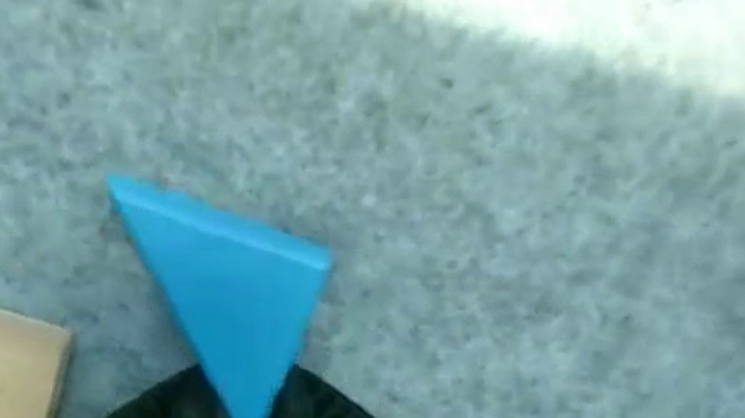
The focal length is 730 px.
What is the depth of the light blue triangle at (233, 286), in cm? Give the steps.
Actual size: about 2.2 cm
Endpoints: (175, 318), (314, 243)
Size in pixels = sqrt((314 - 175)^2 + (318 - 243)^2) = 158 px
Depth = focal length * actual size / size in pixels = 730 * 2.2 / 158 = 10.2 cm
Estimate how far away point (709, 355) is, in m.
0.12
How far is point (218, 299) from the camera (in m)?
0.10
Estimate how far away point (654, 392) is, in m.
0.12
